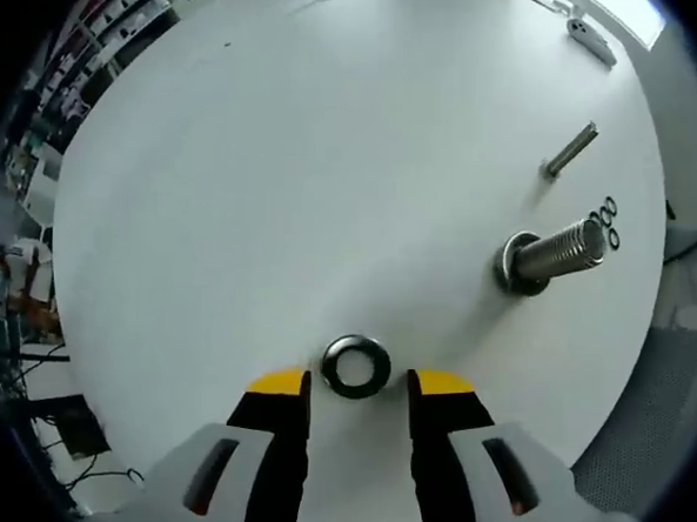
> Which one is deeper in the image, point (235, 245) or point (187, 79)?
point (187, 79)
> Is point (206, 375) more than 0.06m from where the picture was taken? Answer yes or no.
yes
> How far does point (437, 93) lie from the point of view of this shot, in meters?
0.155m
